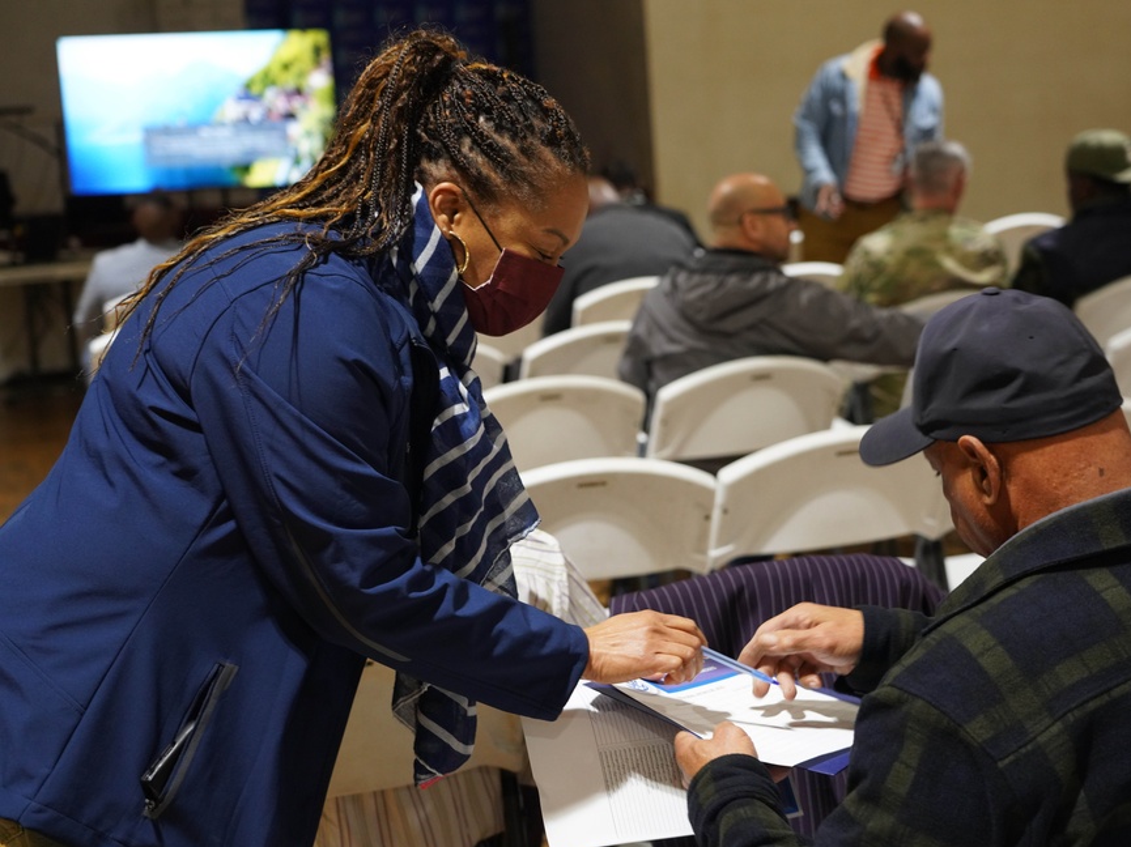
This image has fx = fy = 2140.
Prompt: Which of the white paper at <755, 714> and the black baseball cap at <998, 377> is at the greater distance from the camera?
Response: the white paper

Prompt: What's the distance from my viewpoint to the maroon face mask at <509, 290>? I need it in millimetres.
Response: 2175 mm

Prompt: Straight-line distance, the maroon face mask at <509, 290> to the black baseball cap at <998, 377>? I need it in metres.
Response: 0.527 m

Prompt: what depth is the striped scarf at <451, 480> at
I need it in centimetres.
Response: 213.7 cm

